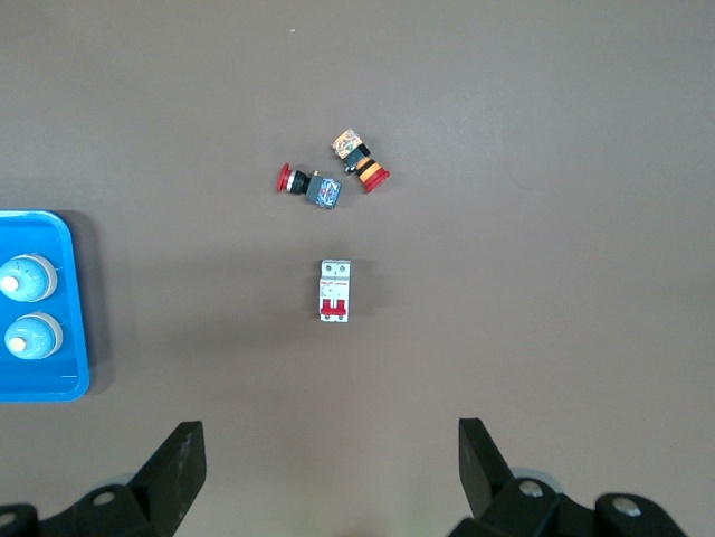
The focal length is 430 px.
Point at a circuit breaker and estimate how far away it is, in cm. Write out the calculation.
Location: (335, 291)
Opposite edges: (333, 321), (335, 261)
Span in pixels = √((335 − 333)² + (321 − 261)²) = 60 px
Physical span ≈ 7.6 cm
Distance from the camera = focal length × physical span / span in pixels = 430 × 7.6 / 60 = 54.5 cm
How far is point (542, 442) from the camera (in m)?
0.64
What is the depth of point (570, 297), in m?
0.59
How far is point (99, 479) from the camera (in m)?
0.65
